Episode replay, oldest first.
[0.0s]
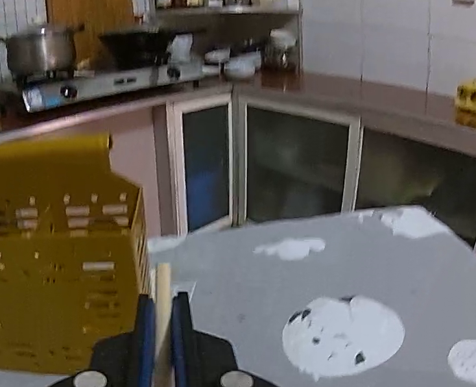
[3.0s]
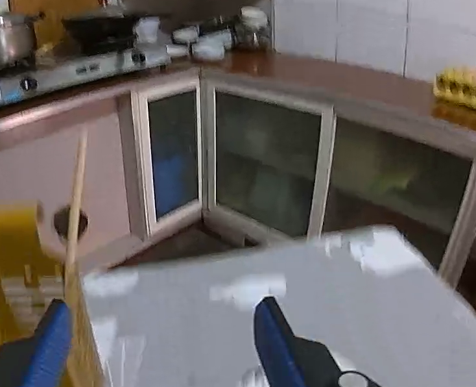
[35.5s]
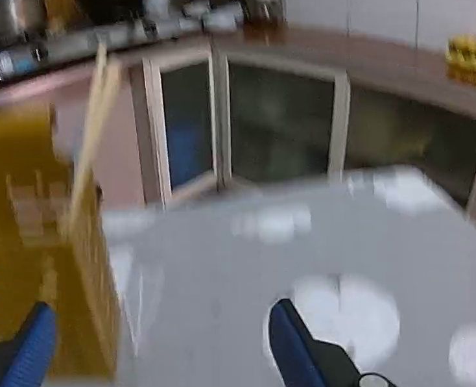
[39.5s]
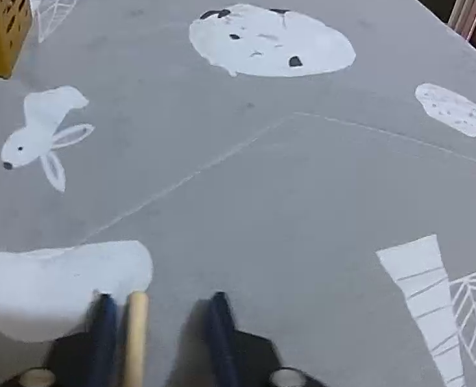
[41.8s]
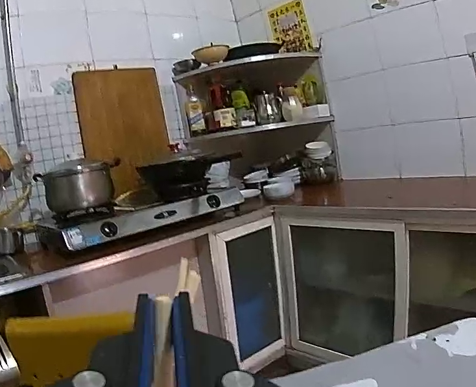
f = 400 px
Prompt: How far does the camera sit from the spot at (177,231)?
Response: Roughly 130 centimetres.

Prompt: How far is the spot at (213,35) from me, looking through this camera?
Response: Roughly 215 centimetres.

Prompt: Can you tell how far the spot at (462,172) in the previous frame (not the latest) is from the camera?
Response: Roughly 20 centimetres.

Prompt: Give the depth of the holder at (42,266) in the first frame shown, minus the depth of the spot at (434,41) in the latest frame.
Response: -124 centimetres.

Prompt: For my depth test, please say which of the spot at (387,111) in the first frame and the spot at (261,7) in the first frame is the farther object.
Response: The spot at (261,7) in the first frame.

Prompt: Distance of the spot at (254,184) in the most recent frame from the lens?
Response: Roughly 199 centimetres.

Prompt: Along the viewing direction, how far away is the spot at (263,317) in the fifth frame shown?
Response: Roughly 156 centimetres.

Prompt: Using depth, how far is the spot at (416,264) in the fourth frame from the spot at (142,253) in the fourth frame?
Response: Roughly 11 centimetres.

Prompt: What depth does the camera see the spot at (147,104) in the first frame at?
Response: Roughly 127 centimetres.

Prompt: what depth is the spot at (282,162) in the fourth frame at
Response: Roughly 18 centimetres.

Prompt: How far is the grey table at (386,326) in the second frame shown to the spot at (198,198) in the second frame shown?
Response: Roughly 139 centimetres.

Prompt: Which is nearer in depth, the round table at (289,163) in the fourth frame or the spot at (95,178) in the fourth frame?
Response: The spot at (95,178) in the fourth frame.

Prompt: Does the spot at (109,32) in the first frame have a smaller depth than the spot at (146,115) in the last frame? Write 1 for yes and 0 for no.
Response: 1

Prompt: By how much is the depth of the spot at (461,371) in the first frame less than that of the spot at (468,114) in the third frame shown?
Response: 67 centimetres.

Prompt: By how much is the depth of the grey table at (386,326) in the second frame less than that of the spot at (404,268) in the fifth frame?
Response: 81 centimetres.

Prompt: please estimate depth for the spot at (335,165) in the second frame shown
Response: Roughly 130 centimetres.

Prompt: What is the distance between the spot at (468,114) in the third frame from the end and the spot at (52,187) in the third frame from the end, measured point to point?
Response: Roughly 106 centimetres.

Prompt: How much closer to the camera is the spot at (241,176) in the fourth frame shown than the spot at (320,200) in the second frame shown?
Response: 118 centimetres.

